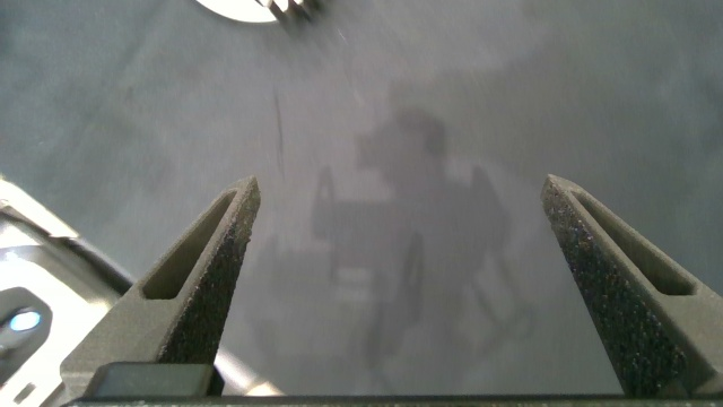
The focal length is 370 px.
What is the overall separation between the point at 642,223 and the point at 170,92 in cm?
33.8

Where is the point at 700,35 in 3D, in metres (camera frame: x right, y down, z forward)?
(0.196, -0.099, 0.214)

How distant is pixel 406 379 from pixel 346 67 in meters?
0.236

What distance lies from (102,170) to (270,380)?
0.214m

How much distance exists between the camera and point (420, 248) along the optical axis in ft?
0.861

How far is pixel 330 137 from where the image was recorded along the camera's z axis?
255 millimetres

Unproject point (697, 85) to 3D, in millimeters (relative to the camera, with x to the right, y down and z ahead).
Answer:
(199, -71, 220)

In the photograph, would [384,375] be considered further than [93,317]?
No

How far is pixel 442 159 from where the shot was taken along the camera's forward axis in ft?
0.814

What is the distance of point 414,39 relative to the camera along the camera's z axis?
0.235m

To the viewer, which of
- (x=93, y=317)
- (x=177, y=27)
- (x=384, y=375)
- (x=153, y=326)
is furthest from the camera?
(x=93, y=317)

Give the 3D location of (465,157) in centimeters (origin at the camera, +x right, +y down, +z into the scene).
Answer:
(6.6, -3.1, 24.6)

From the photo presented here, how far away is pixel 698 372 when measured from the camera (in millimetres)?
66

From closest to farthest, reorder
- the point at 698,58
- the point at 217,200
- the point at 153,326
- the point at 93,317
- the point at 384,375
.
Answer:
the point at 153,326
the point at 217,200
the point at 698,58
the point at 384,375
the point at 93,317

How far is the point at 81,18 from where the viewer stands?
26.1cm

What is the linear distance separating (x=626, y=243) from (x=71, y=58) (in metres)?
0.353

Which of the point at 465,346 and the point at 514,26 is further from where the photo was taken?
the point at 465,346

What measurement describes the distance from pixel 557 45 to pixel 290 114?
0.177 meters

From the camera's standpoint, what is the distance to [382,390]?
0.290m

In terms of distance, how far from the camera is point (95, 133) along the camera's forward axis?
10.94 inches

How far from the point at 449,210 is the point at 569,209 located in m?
0.148

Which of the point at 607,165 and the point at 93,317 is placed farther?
the point at 93,317

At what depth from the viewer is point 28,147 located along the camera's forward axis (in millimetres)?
288
